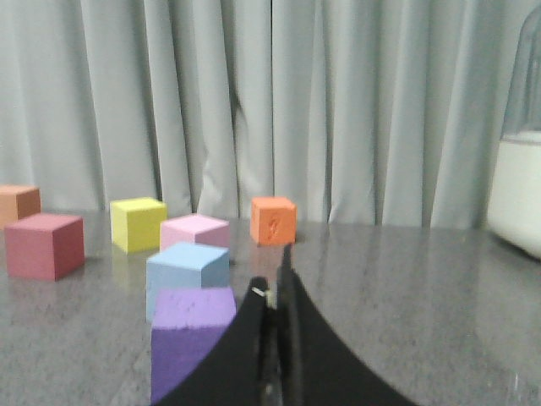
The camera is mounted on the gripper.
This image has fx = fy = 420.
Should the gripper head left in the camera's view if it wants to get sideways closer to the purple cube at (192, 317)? yes
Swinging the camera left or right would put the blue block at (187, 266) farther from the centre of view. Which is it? right
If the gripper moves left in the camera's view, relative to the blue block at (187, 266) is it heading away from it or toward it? toward it
